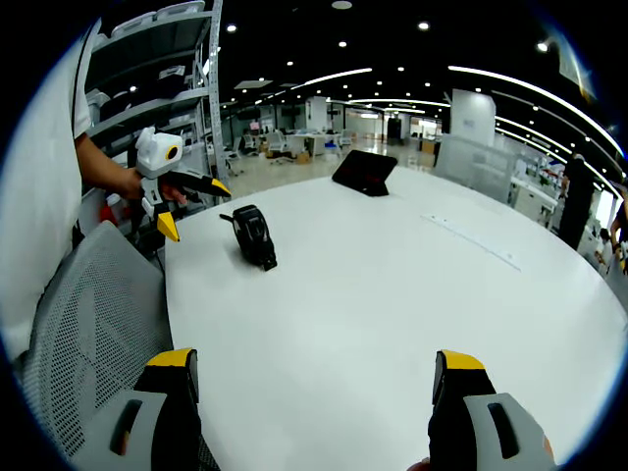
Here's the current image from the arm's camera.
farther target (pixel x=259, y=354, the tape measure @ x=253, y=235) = the tape measure @ x=253, y=235
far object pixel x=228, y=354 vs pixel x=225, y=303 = pixel x=225, y=303
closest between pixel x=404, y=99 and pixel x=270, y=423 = pixel x=270, y=423
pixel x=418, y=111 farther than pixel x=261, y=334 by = 4.453 m
